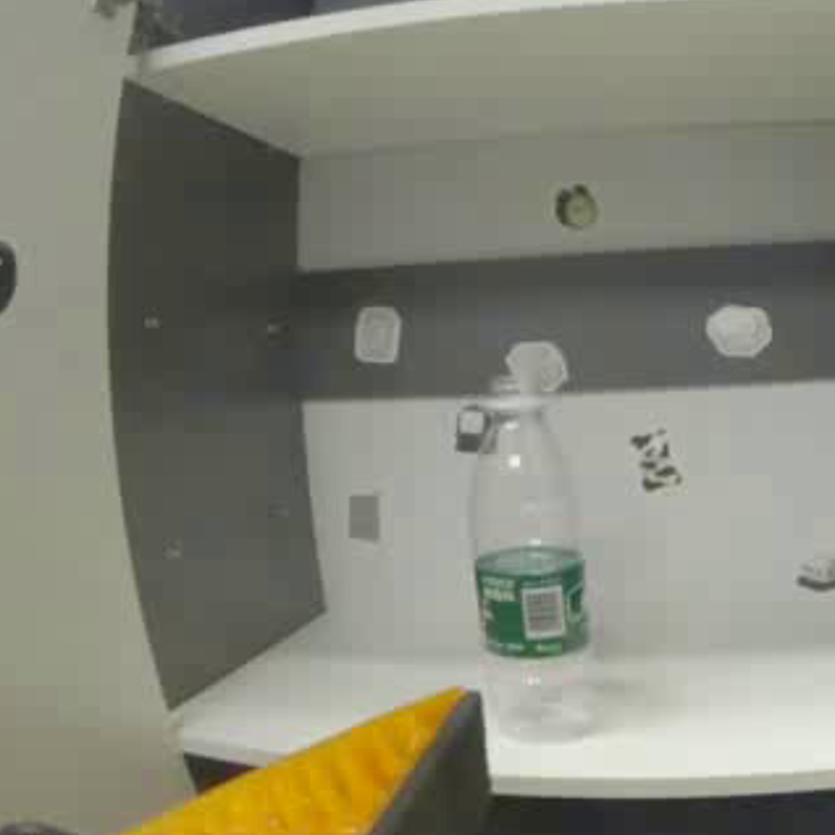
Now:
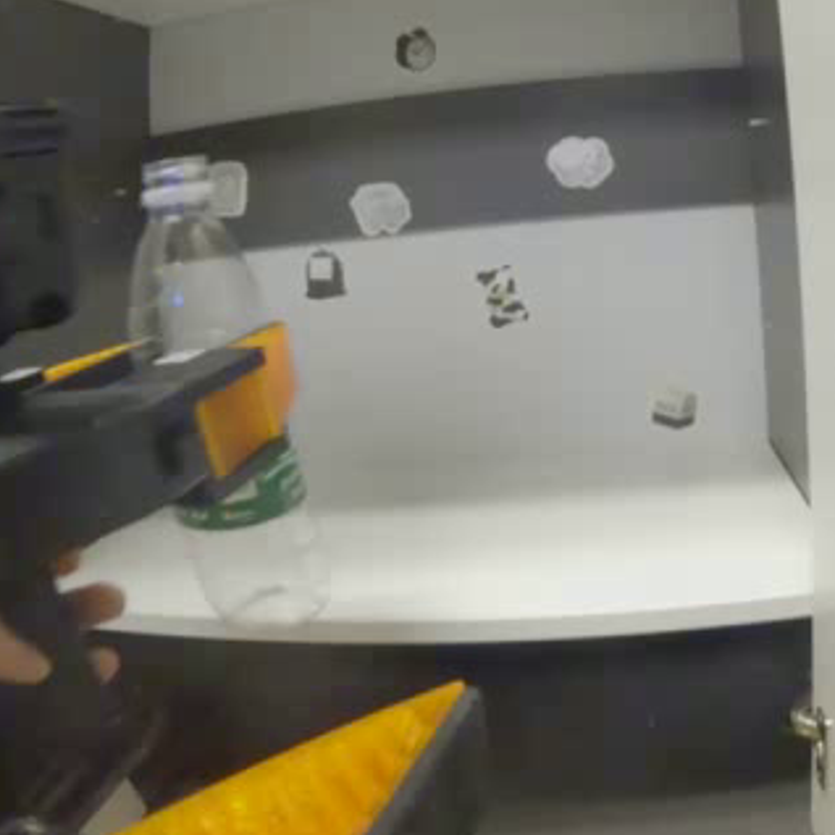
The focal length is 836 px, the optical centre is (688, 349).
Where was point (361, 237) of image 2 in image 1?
[515, 394]
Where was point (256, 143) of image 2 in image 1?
[408, 290]
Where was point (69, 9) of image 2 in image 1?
[223, 130]
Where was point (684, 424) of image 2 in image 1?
[828, 587]
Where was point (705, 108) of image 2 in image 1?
out of view
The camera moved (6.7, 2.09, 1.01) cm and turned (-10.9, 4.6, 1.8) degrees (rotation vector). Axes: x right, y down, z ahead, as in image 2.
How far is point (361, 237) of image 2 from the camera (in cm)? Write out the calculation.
Match in image 1: (515, 394)
Lens distortion: too large to triangulate
Depth ~ 58.8 cm
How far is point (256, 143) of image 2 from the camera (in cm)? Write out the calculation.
Match in image 1: (408, 290)
Lens distortion: too large to triangulate
Depth ~ 57.0 cm
